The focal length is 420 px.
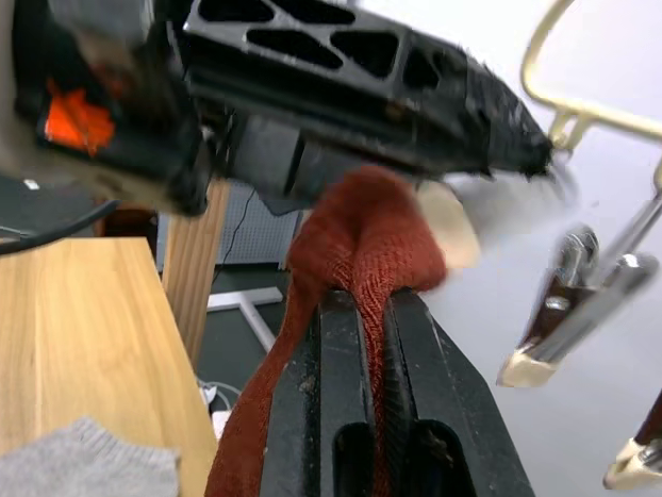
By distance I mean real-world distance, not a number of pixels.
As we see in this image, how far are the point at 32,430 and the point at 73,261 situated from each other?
19.8 centimetres

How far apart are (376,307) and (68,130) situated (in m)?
0.067

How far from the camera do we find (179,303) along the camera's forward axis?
462 mm

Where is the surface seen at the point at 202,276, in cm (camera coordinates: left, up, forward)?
(14.0, -3.0, 45.3)

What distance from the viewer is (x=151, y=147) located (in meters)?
0.079

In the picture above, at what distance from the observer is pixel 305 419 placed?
0.199 feet

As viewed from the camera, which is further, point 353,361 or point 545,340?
point 545,340

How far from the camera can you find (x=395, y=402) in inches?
2.61

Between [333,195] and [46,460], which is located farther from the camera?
[46,460]

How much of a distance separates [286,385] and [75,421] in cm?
26.3

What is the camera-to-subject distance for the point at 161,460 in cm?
25.6

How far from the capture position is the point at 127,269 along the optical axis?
1.381 feet

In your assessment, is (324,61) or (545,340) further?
(545,340)

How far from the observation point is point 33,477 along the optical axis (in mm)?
226

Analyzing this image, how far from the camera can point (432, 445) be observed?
6.1 centimetres

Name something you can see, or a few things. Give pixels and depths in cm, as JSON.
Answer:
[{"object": "rust red sock", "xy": [359, 224], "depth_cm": 9.8}]

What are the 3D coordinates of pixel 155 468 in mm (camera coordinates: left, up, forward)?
(107, -135, 251)

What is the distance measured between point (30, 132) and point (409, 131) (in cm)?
7.5
